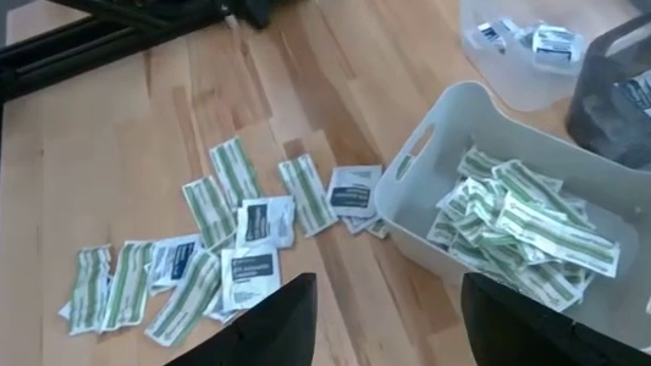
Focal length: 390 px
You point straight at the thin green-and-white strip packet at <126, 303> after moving 22.6 cm left and 14.3 cm down.
